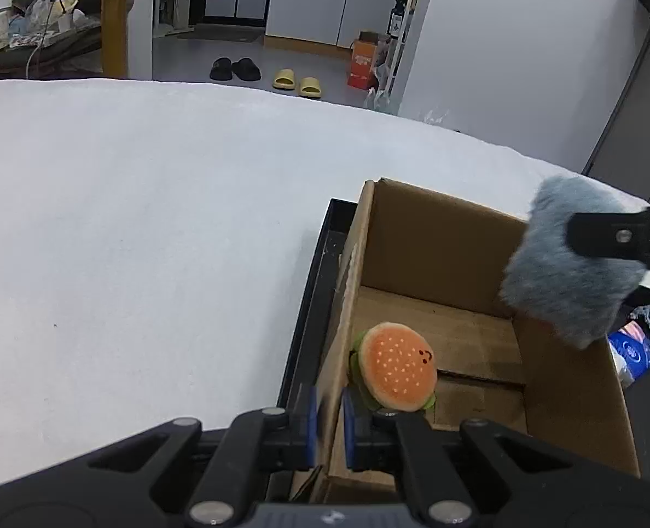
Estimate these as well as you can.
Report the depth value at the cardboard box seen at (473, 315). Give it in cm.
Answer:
31.6 centimetres
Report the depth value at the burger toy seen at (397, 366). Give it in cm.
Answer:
23.5 centimetres
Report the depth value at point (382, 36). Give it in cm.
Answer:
198.9 centimetres
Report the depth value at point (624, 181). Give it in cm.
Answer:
132.0 centimetres
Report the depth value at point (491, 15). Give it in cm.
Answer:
122.2 centimetres
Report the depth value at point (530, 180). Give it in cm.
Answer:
58.0 centimetres
